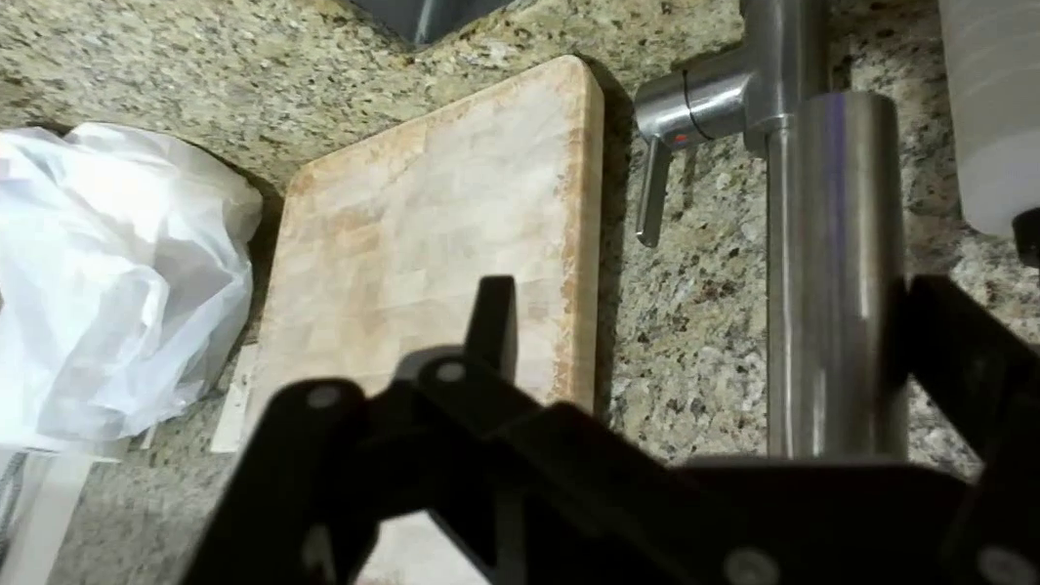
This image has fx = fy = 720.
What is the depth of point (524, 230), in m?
0.483
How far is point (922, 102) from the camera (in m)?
0.411
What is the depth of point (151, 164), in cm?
66.6
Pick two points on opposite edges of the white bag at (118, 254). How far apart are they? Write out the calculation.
True size ≈ 32.5 cm
Opposite edges: (104, 441), (128, 128)
Apparent size = √((128 - 104)² + (441 - 128)²) = 314 px
